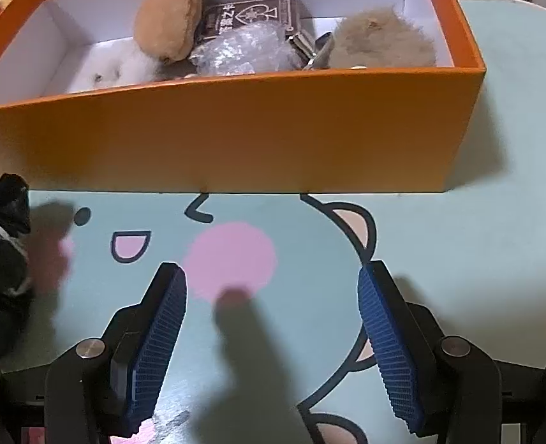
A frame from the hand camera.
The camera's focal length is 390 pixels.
please estimate depth for pixel 219,425
(Unit: m) Roughly is fine. Digits only. 0.13
Judging from the image, how far is pixel 127,378 from pixel 14,72 (m)? Roughly is fine. Digits only. 0.22
whether pixel 14,72 is farther from the viewer than pixel 391,114
True or false? True
Given pixel 23,393 and pixel 67,171, return the one farther from the camera. pixel 67,171
